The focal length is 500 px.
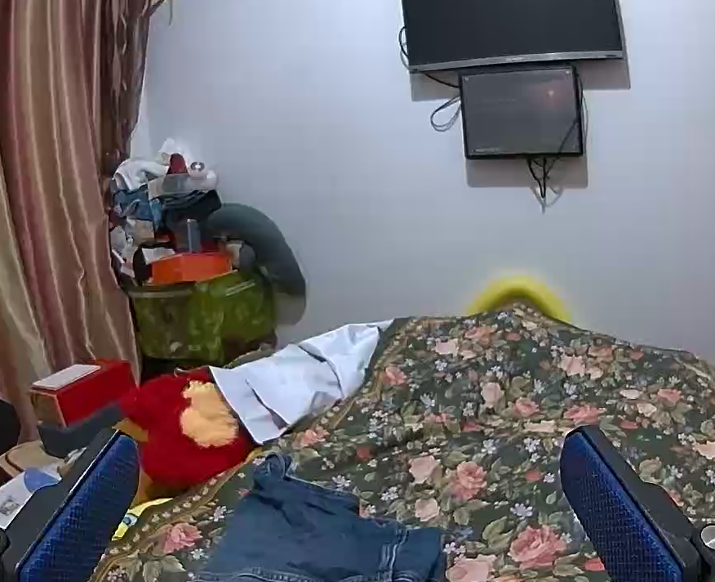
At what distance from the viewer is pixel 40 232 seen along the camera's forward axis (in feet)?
5.420

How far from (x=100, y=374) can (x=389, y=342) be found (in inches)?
30.89

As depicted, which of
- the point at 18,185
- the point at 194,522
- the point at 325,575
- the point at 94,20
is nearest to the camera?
the point at 325,575

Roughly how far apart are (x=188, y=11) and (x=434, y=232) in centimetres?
156.6

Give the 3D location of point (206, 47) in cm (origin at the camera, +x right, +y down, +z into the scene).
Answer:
(-68.8, -110.7, 202.3)

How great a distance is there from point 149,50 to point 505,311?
7.055ft

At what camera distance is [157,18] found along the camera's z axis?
2.107 m

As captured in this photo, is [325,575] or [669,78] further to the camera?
[669,78]

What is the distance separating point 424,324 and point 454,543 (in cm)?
63.0

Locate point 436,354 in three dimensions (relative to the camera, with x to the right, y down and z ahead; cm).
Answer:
(15.8, 12.7, 99.1)

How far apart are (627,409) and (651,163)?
1108mm

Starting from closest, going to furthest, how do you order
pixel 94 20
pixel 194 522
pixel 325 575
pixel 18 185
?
pixel 325 575 → pixel 194 522 → pixel 18 185 → pixel 94 20

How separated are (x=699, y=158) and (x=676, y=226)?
24.6 cm

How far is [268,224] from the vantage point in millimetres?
1917

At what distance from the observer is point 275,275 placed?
1.992 meters

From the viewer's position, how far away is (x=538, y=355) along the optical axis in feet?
3.057

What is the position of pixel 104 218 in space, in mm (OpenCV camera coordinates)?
(-1062, -300, 1898)

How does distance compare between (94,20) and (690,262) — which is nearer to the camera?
(690,262)

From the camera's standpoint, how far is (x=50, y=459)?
107.6cm

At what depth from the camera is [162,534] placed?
0.516 metres

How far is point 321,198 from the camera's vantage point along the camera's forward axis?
6.446ft

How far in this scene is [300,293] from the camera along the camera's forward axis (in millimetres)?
2062

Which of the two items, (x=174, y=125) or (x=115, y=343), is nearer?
(x=115, y=343)
